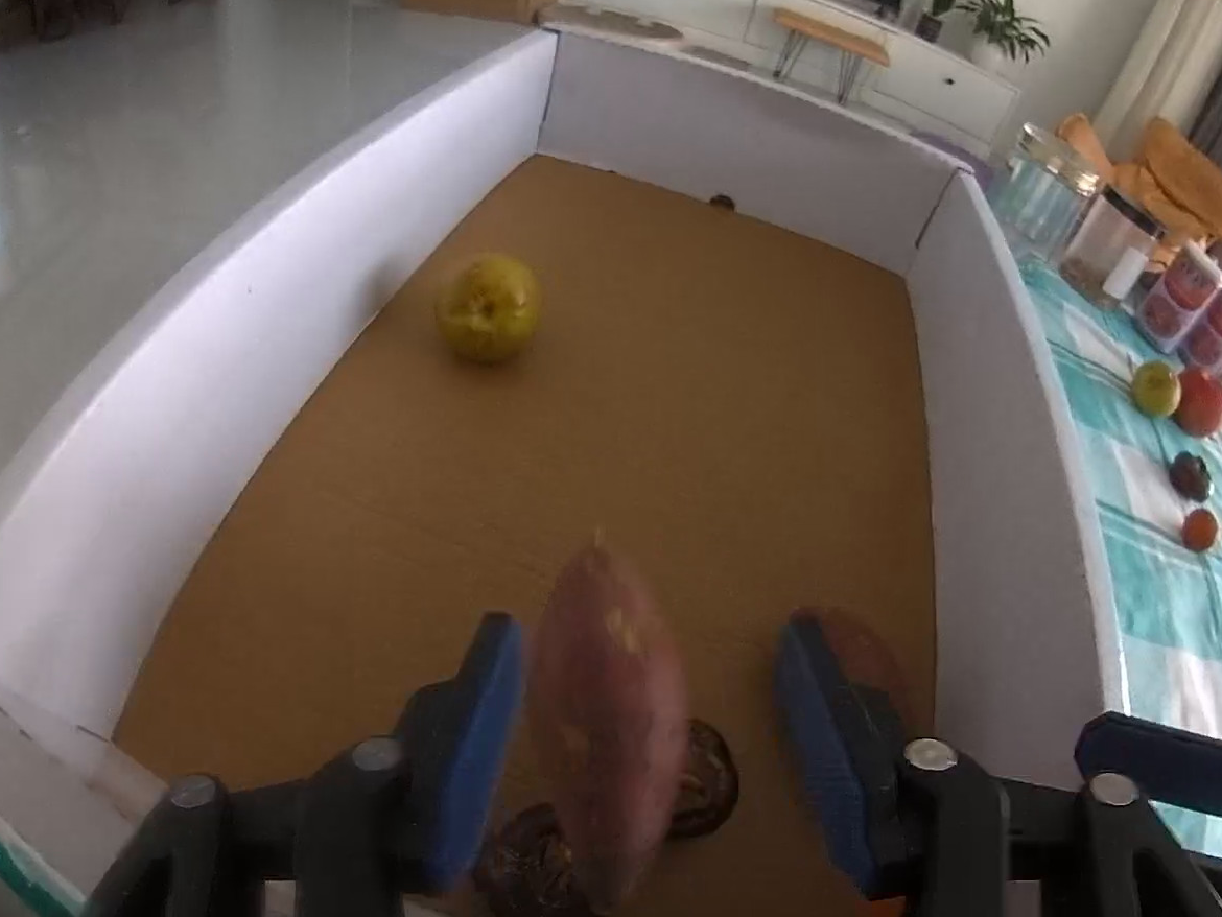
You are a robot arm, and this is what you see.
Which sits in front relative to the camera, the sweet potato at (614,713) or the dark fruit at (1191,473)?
The sweet potato.

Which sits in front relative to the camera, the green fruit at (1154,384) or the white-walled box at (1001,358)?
The white-walled box.

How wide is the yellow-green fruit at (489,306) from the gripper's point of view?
About 43 mm.

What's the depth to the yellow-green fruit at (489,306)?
About 259 mm.

